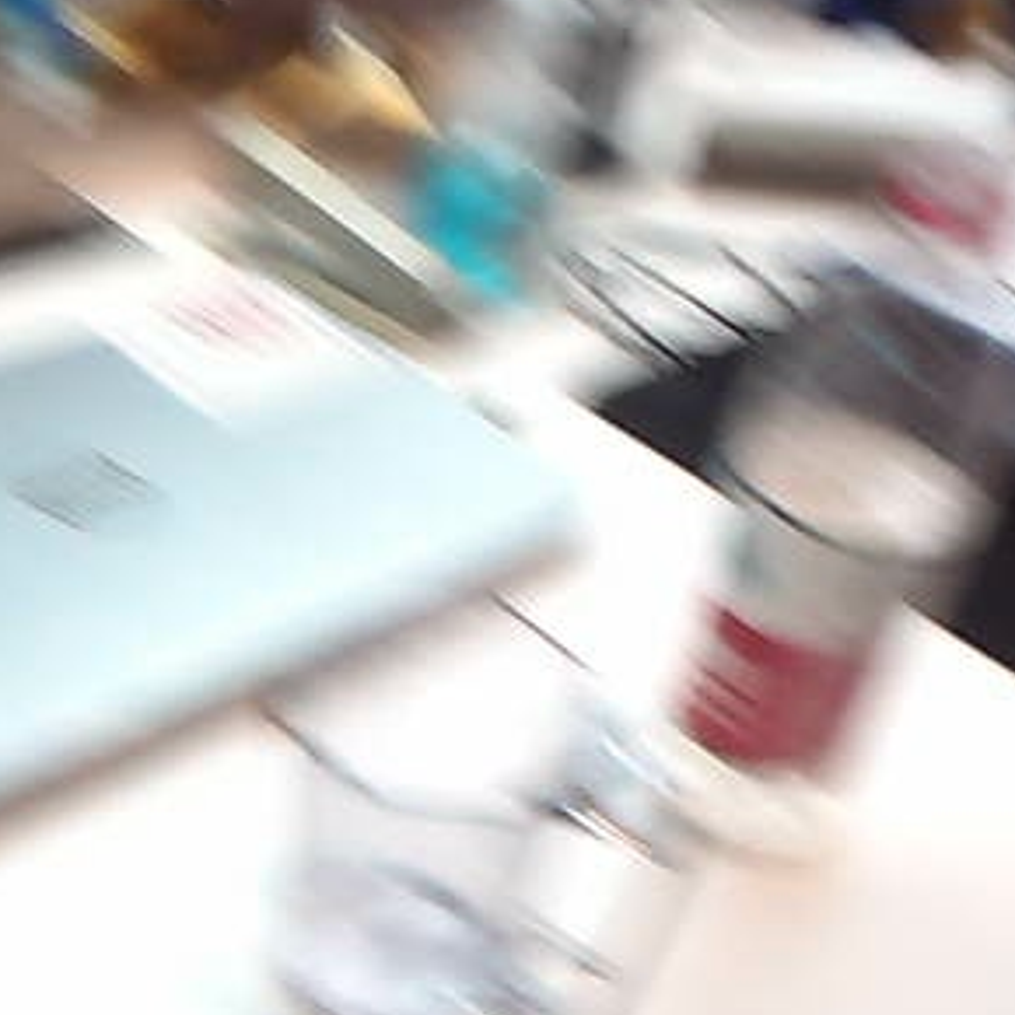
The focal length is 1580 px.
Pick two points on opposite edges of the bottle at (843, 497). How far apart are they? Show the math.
Real size: about 19.9 cm
Opposite edges: (687, 791), (1003, 198)
Size in the image = sqrt((1003 - 687)^2 + (791 - 198)^2) = 672 px
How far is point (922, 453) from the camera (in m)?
0.413
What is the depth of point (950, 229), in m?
0.395
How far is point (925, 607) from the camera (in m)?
0.607
